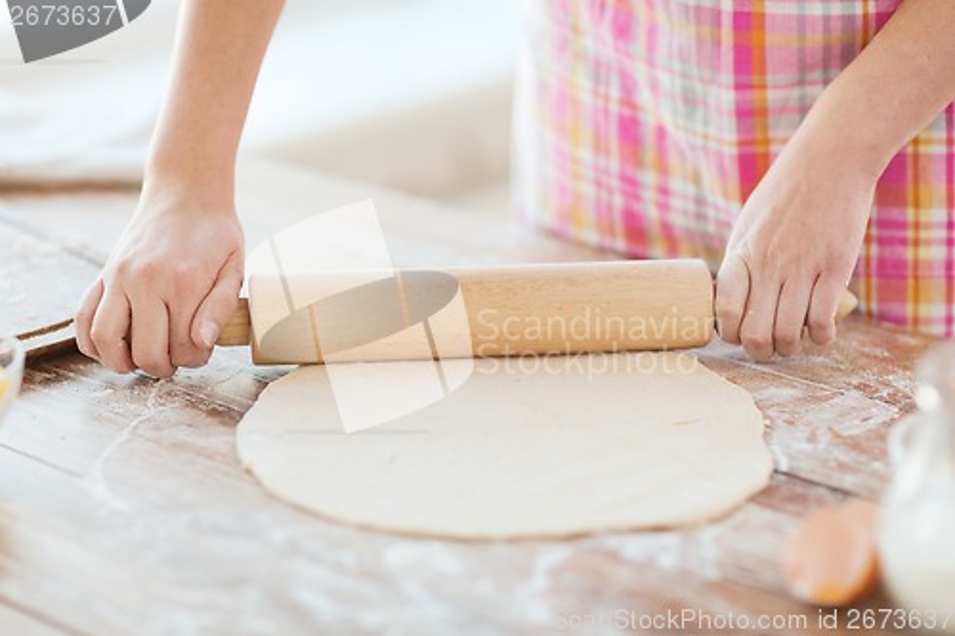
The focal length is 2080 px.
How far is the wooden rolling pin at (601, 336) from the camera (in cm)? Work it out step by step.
Opposite edges: (228, 316), (854, 296)
Physical size ≈ 33.9 cm
Size in the image = √((854 - 228)² + (316 - 296)²) = 626 px
Distance = focal length × physical size / size in the image = 2080 × 33.9 / 626 = 112.6 cm
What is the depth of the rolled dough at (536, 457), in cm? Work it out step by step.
Opposite edges: (238, 457), (764, 437)
Physical size ≈ 26.1 cm
Size in the image = √((764 - 238)² + (457 - 437)²) = 526 px
Distance = focal length × physical size / size in the image = 2080 × 26.1 / 526 = 103.2 cm
